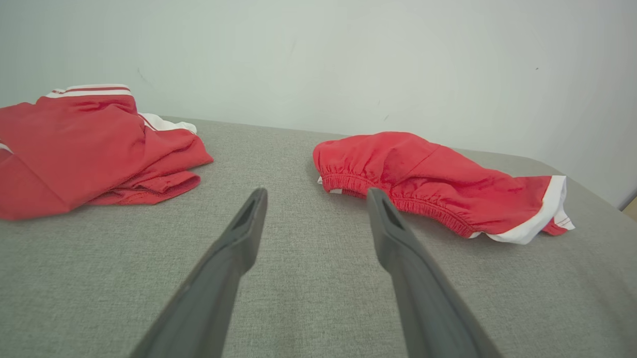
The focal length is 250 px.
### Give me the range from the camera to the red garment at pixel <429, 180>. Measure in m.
0.278 metres

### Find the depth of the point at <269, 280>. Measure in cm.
19.6 centimetres

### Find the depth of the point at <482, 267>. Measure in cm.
25.2 centimetres

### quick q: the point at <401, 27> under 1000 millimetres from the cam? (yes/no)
yes

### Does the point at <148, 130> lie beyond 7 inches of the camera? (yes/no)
yes

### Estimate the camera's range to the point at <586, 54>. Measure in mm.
631 millimetres

